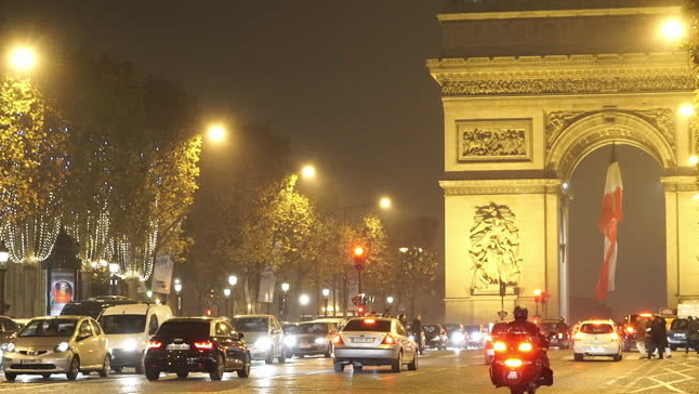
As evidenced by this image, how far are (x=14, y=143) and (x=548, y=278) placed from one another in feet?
113

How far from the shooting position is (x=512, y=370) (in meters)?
25.1

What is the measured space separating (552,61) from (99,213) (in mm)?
24547

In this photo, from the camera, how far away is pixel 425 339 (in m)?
72.8

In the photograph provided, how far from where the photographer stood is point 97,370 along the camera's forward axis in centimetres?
3585

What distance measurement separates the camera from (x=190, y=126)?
197 feet

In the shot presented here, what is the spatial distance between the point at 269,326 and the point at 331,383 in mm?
17731

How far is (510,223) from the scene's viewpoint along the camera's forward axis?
71.6 m

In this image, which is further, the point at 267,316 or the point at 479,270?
the point at 479,270

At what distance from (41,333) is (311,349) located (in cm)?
2079

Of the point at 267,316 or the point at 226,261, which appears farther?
the point at 226,261

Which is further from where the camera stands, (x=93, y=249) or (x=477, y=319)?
(x=477, y=319)

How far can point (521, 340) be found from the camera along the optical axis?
25.7 metres

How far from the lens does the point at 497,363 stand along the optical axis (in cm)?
2583

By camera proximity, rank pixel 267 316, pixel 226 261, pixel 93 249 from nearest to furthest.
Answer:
1. pixel 267 316
2. pixel 93 249
3. pixel 226 261

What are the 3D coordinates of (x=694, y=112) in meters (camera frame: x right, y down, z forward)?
(13.04, -3.21, 60.06)

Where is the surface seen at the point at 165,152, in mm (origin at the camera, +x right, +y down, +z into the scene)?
(-6691, -1629, 57750)

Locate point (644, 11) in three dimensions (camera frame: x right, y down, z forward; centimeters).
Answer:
(1320, -831, 7111)

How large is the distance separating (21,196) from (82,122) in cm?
879

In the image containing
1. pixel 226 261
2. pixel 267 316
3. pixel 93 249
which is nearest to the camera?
pixel 267 316

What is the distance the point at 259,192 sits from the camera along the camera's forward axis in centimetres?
7091

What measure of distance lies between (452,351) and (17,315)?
2165 centimetres

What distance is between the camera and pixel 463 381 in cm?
3156
